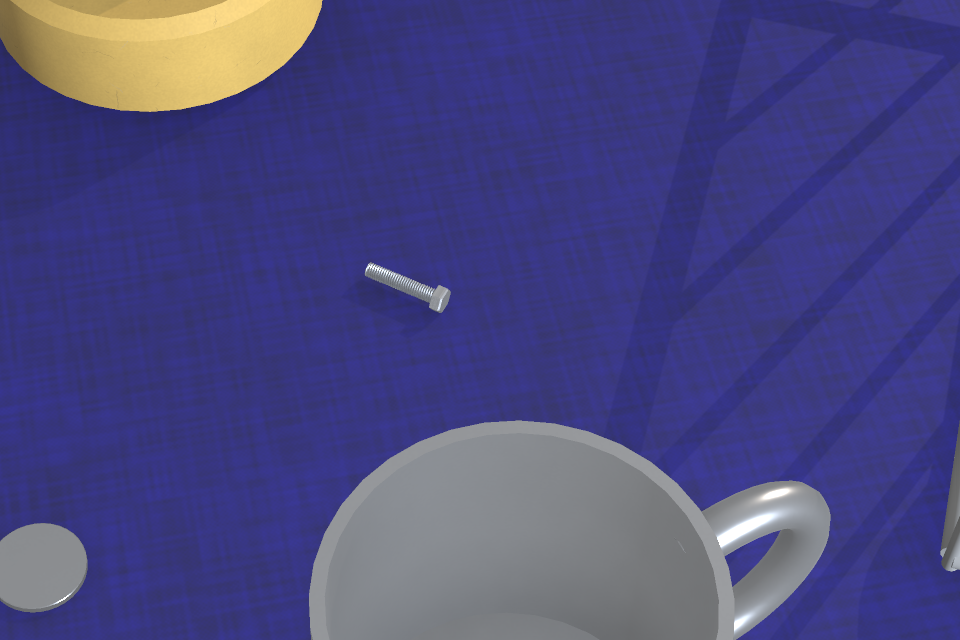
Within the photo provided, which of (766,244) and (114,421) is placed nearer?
(114,421)

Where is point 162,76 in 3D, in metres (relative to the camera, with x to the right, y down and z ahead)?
(-0.084, -0.065, 0.554)

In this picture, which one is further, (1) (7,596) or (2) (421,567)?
(1) (7,596)

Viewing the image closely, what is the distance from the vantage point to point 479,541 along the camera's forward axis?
1.475 feet

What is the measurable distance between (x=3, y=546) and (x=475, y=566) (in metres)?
0.113

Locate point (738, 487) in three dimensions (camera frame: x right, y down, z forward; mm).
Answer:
(62, 40, 503)

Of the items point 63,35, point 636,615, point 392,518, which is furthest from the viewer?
point 63,35

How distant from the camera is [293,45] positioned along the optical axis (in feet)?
1.888

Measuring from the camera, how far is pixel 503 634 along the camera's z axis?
0.473m

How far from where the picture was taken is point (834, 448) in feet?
1.674

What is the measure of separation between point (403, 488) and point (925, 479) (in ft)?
0.495

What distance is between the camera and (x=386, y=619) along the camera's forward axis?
45.5 centimetres

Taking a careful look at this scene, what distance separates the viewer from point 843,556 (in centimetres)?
49.2

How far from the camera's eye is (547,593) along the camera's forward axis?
46.7 cm

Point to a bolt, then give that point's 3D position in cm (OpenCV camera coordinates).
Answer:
(410, 286), at (-1.8, -0.9, 53.1)

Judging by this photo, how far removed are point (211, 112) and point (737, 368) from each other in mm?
161

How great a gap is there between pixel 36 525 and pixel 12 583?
1.6 cm

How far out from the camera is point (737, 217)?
1.813 feet
